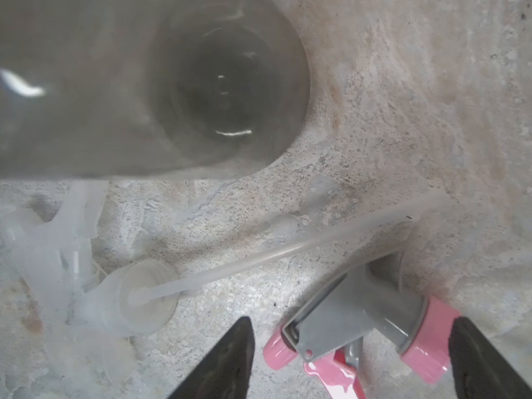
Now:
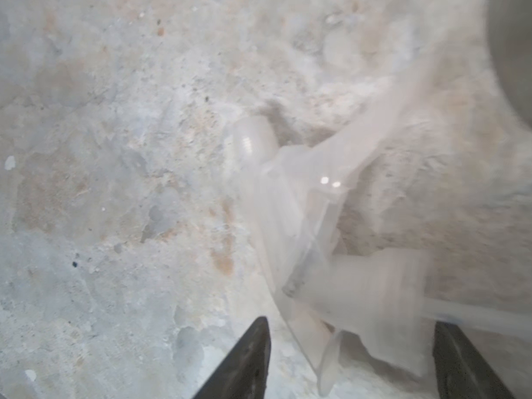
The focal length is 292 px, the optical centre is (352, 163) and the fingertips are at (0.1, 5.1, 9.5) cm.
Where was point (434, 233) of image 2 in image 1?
[166, 245]
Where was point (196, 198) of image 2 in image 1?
out of view
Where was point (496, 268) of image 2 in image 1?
[207, 253]
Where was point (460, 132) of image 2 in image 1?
[160, 179]
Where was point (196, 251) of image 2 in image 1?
[9, 325]
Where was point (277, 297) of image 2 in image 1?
[71, 330]
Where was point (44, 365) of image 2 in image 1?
out of view
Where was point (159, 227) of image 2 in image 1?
out of view
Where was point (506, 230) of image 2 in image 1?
[204, 229]
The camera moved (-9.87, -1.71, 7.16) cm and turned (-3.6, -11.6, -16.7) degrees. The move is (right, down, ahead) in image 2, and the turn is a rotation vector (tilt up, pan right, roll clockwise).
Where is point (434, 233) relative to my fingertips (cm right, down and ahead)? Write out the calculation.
In image 1: (166, 245)
Lens distortion: small
Corrected for the turn = (166, 245) rotated by (3.6, 11.6, 16.7) degrees = (230, 176)
Disparity in x = 230 − 434 = -204 px
Pixels from centre = 230 − 352 = -122 px
Depth = (focal length × move right − pixels from centre × move ahead) / disparity = (292 × (-9.87) − (-122) × 7.16) / (-204) = (-2882.04 − (-873.52)) / (-204) = -2008.52 / (-204) = 9.8 cm
Right of the camera ≈ 2.8 cm
Down from the camera ≈ 2.2 cm
Offset = (right, down, depth) − fingertips = (2.8, 2.2, 9.8) − (0.1, 5.1, 9.5) = (2.7, -2.9, 0.3) cm
Between the fingers? no
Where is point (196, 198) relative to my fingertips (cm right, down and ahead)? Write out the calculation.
In image 1: out of view, so can't triangulate
Depth by eye ≈ 12.5 cm
Right of the camera = (x − centre x) × depth / focal length = (196 − 352) × 12.5 / 292 = -6.7 cm
Down from the camera = (y − centre y) × depth / focal length = (198 − 163) × 12.5 / 292 = 1.5 cm
Offset = (right, down, depth) − fingertips = (-6.7, 1.5, 12.5) − (0.1, 5.1, 9.5) = (-6.8, -3.6, 3.0) cm
Between the fingers? no
